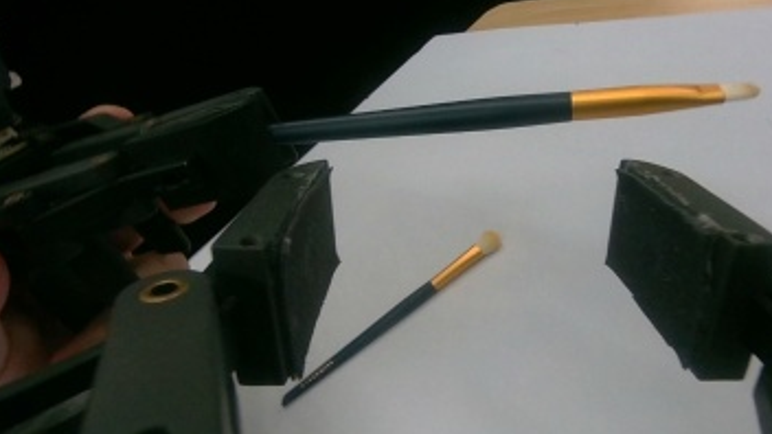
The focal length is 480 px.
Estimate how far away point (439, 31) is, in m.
1.398
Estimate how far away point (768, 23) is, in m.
0.312
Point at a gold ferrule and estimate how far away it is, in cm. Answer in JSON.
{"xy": [630, 101], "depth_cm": 11.3}
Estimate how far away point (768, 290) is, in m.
0.075
